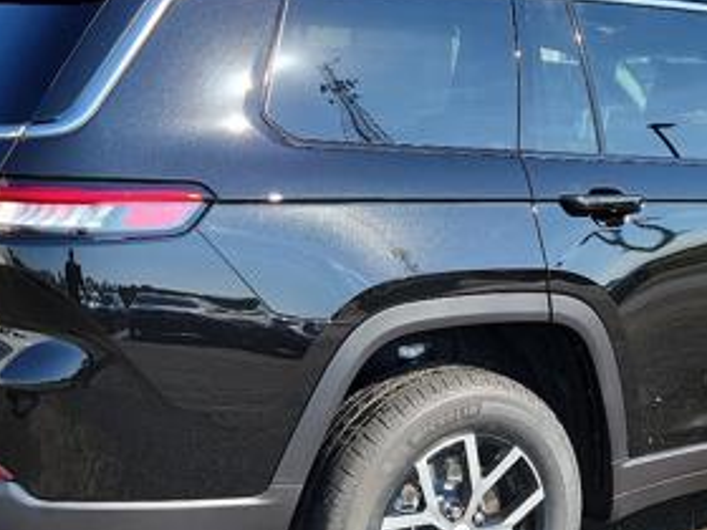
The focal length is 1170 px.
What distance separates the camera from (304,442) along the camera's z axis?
2632 millimetres

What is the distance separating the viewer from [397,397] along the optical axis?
2.75 m

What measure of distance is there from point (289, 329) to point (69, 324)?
455 millimetres

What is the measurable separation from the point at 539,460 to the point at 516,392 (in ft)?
0.64

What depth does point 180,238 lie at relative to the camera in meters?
2.46

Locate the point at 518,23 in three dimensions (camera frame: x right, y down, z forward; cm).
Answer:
(44, -64, 309)

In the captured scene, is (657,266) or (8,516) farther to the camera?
(657,266)

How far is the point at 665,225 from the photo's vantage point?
3.10m

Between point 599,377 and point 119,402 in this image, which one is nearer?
point 119,402

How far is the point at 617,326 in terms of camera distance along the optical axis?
9.91ft

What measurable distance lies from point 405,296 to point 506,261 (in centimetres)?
29

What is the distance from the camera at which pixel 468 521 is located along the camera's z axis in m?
2.89

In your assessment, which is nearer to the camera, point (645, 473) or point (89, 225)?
point (89, 225)

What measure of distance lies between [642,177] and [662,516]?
1523mm

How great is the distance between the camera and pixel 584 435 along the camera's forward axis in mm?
3155

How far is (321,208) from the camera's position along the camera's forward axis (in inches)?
103

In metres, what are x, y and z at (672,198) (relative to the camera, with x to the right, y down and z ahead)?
(0.87, -0.18, 3.14)

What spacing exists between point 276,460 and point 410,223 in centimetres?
62

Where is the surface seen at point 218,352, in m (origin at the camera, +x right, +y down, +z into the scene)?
(-0.28, 0.18, 2.50)

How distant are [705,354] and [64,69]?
73.1 inches

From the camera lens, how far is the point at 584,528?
3.93 metres
